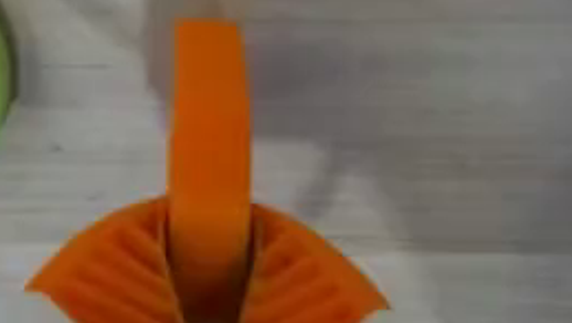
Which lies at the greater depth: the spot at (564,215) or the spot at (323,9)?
the spot at (564,215)
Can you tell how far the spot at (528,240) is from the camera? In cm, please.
31.2 centimeters
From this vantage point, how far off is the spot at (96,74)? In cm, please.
26.5 centimeters
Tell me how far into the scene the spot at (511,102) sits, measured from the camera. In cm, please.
27.9 centimeters
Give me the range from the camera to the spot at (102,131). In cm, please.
27.8 centimeters
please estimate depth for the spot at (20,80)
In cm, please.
26.5 centimeters
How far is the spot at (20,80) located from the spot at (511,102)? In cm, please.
16.4 centimeters
